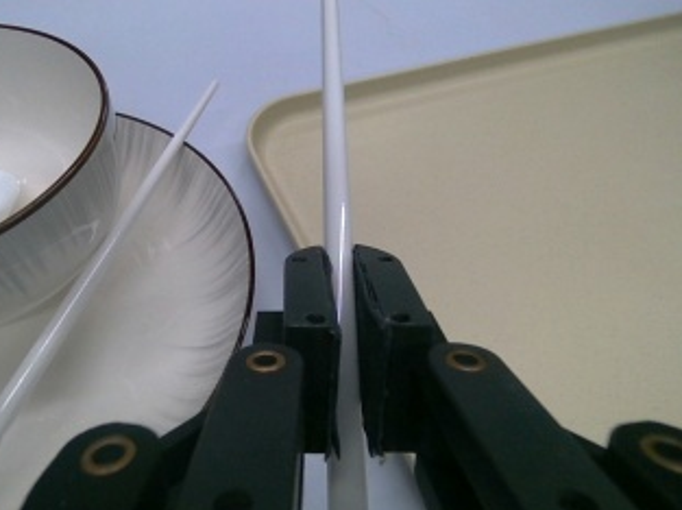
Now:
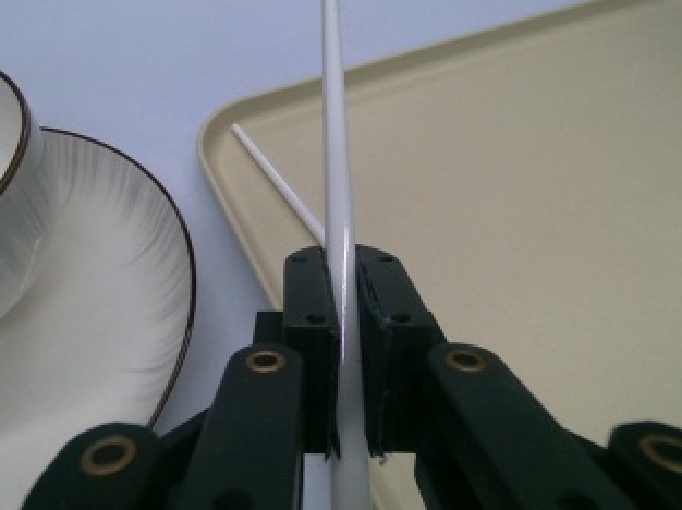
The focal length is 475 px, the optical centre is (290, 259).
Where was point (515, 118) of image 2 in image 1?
[558, 131]
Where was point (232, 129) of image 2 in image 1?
[280, 124]
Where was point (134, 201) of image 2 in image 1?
[187, 186]
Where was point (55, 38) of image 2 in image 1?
[108, 27]
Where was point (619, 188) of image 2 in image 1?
[661, 204]
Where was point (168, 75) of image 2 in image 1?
[218, 68]
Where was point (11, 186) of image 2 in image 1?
[94, 156]
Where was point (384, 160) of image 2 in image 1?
[429, 162]
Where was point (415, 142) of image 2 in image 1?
[459, 148]
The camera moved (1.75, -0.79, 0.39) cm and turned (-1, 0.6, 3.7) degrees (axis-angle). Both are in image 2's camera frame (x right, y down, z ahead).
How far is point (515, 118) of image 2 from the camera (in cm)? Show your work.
In image 1: (558, 131)
Lens distortion: small
With the camera's turn undone = (558, 131) rotated by (1, -0.6, -3.7) degrees = (544, 106)
Disparity in x = 544 - 515 = 29 px
Pixels from centre = 544 - 290 = 254 px
Depth = (focal length × move right - pixels from centre × move ahead) / disparity = (475 × 1.75 - 254 × 0.39) / 29 = (831.25 - 99.06) / 29 = 732.19 / 29 = 25.2 cm
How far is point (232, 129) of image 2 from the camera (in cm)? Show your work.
In image 1: (280, 124)
Lens distortion: small
With the camera's turn undone = (280, 124) rotated by (1, -0.6, -3.7) degrees = (266, 116)
Disparity in x = 266 - 232 = 34 px
Pixels from centre = 266 - 290 = -24 px
Depth = (focal length × move right - pixels from centre × move ahead) / disparity = (475 × 1.75 - (-24) × 0.39) / 34 = (831.25 - (-9.36)) / 34 = 840.61 / 34 = 24.7 cm
